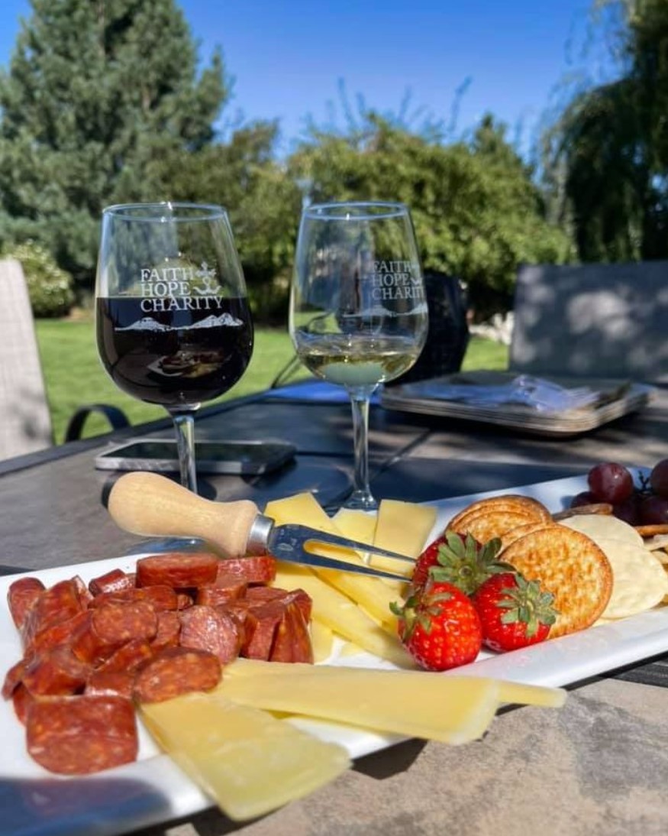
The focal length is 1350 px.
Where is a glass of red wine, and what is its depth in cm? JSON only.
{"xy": [172, 310], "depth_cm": 66.8}
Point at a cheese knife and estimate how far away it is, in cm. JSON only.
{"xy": [228, 526], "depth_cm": 60.5}
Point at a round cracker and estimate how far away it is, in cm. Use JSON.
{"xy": [566, 574], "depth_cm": 56.9}
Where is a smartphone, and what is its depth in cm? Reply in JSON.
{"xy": [204, 456], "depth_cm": 84.0}
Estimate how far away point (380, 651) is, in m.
0.559
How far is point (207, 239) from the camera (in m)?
0.680
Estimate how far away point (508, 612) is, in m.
0.542
